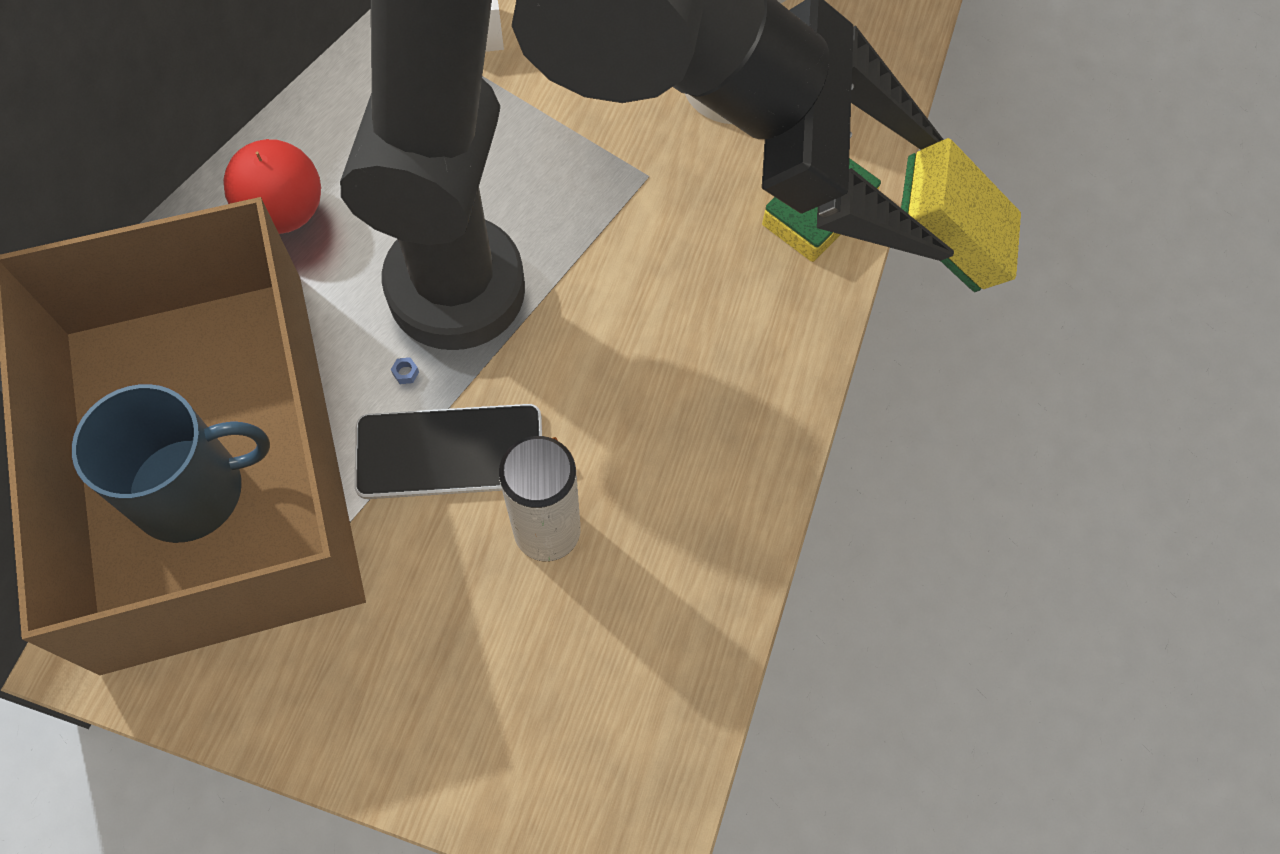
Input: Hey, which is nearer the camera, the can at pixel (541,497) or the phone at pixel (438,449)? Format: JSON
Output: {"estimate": "can"}
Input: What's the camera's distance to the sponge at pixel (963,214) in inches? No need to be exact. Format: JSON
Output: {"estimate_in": 28}
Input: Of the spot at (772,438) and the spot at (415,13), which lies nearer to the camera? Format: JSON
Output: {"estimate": "spot at (415,13)"}
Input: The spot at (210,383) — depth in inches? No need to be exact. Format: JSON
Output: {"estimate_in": 36}
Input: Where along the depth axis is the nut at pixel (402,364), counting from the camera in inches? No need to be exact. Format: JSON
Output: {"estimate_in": 37}
